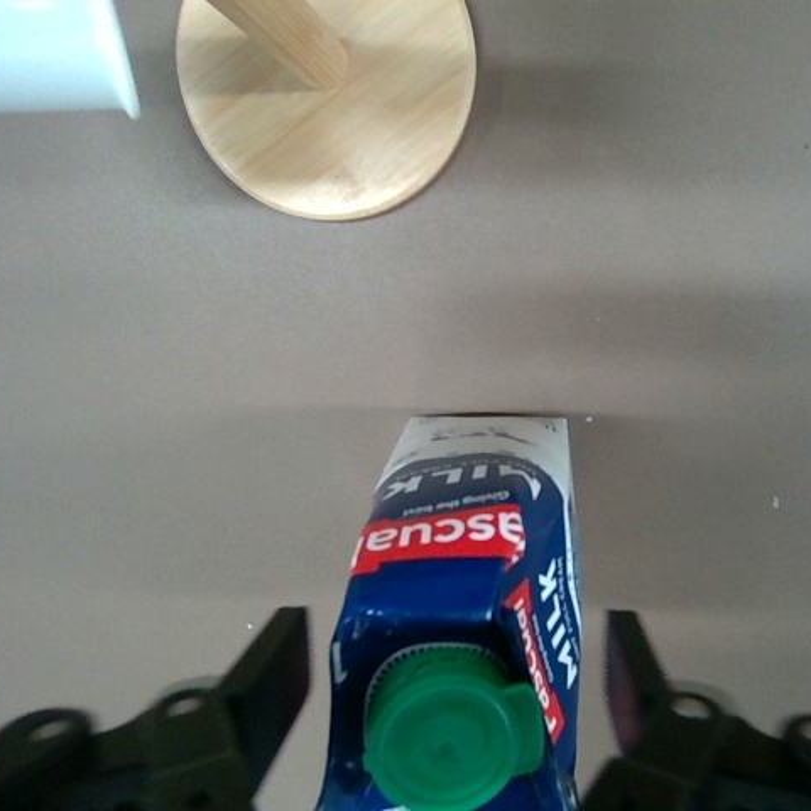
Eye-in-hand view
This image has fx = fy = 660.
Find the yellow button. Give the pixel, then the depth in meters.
not in view
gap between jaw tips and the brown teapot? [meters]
no brown teapot visible
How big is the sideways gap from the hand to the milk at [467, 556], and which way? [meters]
right: 0.004m
